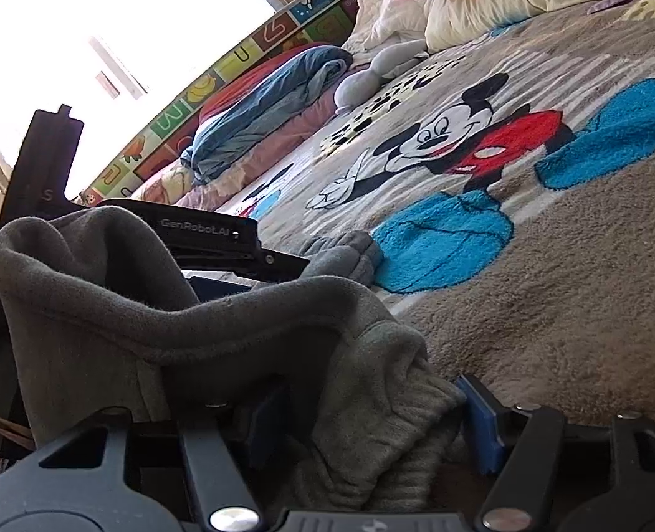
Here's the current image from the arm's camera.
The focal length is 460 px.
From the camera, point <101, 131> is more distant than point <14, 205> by 1.58 m.
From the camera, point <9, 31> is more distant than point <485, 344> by 1.40 m.
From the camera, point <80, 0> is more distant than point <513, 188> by 1.35 m.
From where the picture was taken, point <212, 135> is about 1.30 m away.
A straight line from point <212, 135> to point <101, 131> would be 0.81 m long.
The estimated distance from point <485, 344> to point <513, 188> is 0.10 m.
